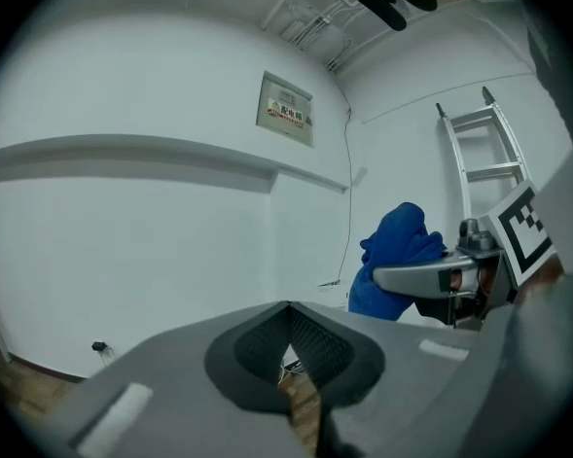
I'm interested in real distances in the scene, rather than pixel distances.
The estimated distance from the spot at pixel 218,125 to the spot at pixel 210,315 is 108.6 centimeters.
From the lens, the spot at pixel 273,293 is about 93.2 centimeters away.
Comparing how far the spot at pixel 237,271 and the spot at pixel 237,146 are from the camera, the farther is the spot at pixel 237,271.
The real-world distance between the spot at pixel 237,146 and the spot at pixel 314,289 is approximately 109.7 centimeters.
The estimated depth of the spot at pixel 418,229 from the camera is 14.1 centimeters.
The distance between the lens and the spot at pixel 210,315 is 76.1 centimeters.
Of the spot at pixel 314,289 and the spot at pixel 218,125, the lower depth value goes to the spot at pixel 218,125.
